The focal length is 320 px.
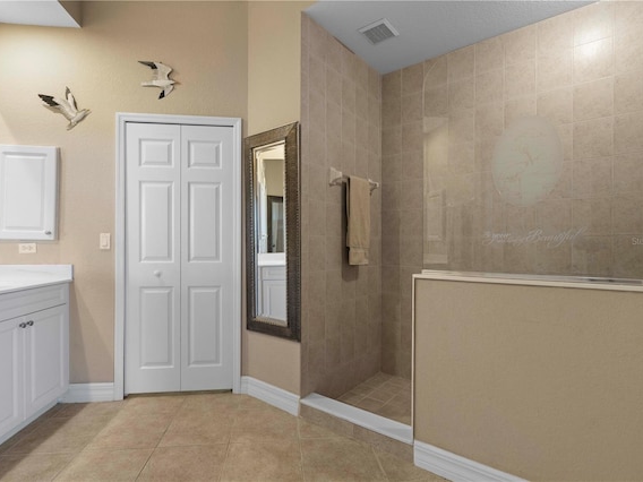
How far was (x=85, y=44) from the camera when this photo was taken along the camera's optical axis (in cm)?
232

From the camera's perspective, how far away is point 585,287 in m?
1.33

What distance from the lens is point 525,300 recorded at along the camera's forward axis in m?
1.45

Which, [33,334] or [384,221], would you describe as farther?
[384,221]

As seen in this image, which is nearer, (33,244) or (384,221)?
(33,244)

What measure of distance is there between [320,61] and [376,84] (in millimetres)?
863

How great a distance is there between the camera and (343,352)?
261cm

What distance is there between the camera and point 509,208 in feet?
4.93

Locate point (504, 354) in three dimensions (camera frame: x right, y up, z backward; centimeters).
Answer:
(83, -52, -149)

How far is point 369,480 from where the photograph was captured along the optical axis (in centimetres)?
159

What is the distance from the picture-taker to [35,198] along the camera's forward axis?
2.23m

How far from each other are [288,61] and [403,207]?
61.2 inches

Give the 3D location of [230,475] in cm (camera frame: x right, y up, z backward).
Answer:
(-46, -118, -159)

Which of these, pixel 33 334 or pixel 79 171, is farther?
pixel 79 171

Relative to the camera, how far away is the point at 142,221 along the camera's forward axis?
2.39 metres

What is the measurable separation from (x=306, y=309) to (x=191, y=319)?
931 mm

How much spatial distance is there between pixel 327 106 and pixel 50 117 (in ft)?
6.70

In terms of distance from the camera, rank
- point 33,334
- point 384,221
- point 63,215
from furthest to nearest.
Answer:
point 384,221 → point 63,215 → point 33,334

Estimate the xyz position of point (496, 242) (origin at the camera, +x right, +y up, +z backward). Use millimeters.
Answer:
(819, -8, -1543)

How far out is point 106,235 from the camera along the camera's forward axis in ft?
7.69

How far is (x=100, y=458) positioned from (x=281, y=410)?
1.08m

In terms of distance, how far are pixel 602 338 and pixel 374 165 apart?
2.12 metres

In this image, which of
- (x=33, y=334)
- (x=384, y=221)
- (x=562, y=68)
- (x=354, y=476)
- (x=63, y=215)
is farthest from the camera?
(x=384, y=221)
